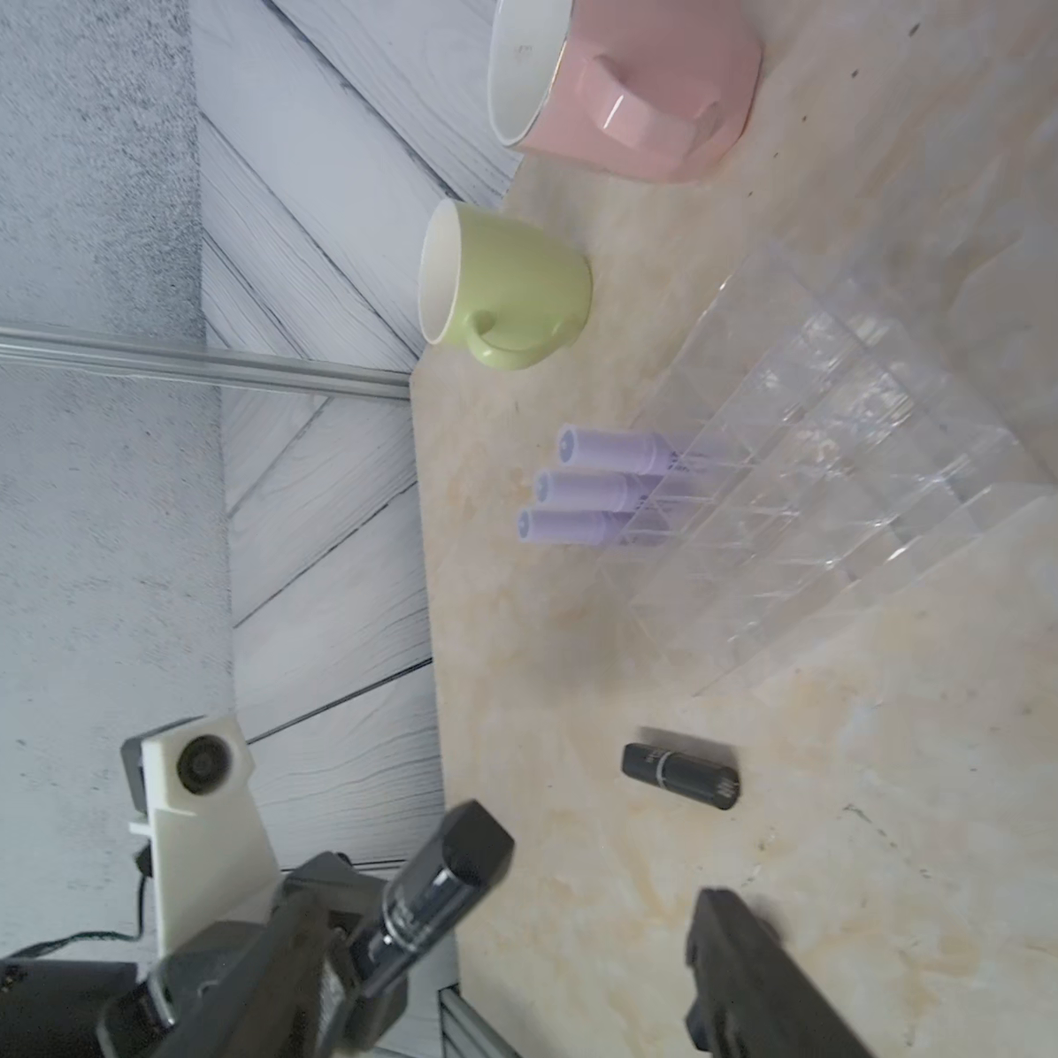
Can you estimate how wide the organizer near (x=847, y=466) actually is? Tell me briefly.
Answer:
Edge to edge, the organizer near (x=847, y=466) spans 7.6 in.
